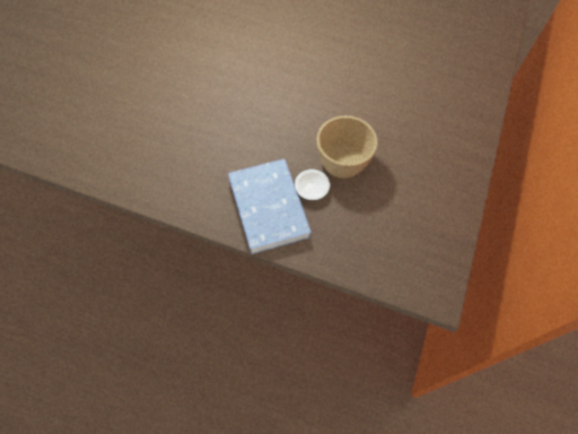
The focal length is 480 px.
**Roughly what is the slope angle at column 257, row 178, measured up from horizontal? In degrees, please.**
0°

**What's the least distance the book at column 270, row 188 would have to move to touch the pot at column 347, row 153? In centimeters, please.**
8 centimetres

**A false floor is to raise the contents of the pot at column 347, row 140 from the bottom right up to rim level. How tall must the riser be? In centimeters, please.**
8 centimetres

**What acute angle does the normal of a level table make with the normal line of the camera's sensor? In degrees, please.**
26°

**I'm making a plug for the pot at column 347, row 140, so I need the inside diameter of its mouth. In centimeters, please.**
13 centimetres

